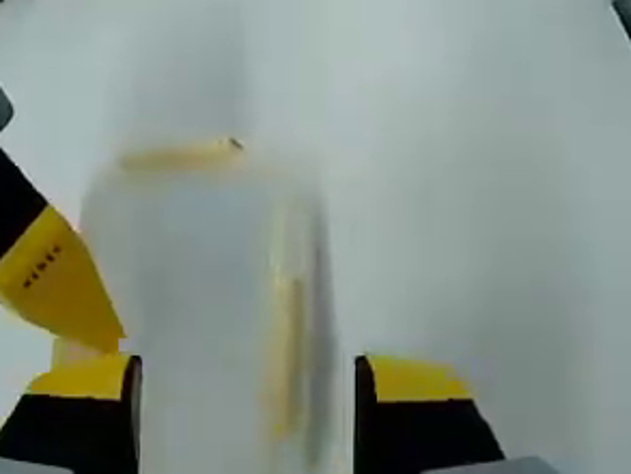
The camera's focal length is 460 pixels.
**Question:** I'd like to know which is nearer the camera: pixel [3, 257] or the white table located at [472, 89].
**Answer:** Pixel [3, 257].

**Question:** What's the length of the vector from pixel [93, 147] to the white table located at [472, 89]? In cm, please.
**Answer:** Roughly 27 cm.

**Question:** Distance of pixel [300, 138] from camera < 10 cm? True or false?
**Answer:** False.

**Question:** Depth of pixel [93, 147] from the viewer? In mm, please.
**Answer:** Roughly 309 mm.

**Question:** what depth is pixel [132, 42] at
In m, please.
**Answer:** Roughly 0.33 m.

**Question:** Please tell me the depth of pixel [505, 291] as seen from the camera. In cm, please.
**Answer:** Roughly 21 cm.

